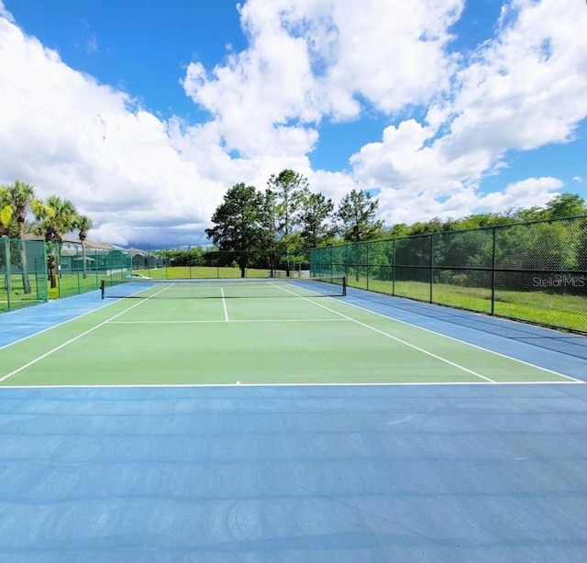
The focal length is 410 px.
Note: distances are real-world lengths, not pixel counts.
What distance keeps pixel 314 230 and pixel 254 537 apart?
37.8 m

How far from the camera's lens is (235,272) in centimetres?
3703

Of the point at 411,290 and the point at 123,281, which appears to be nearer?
the point at 411,290

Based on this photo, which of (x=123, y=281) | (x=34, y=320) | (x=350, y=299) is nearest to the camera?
(x=34, y=320)

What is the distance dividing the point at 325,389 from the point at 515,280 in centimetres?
1207

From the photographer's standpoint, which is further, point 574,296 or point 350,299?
point 350,299

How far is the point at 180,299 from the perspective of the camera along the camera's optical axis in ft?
55.0

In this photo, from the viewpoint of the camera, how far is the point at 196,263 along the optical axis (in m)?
37.8

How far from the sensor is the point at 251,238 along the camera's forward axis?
38844 mm

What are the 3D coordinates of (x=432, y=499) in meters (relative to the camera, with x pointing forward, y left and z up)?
(2.76, -0.93, -1.46)

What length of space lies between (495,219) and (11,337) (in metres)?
28.2

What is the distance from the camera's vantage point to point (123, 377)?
5590 mm

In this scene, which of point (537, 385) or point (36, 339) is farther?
point (36, 339)

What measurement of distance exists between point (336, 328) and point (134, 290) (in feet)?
51.5

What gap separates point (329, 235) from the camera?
39656 millimetres

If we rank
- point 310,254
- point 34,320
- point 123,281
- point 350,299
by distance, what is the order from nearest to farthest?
point 34,320, point 350,299, point 123,281, point 310,254

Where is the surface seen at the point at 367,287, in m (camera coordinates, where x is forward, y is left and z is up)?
(21.33, -3.84, -0.31)

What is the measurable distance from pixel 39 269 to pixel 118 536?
58.2 ft

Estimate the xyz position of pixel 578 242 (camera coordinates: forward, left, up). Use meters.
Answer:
(12.77, -8.86, 1.21)

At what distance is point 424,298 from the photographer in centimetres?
1623

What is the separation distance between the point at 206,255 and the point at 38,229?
13.6 meters

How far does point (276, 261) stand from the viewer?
36.8m

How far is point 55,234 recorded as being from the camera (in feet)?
82.0
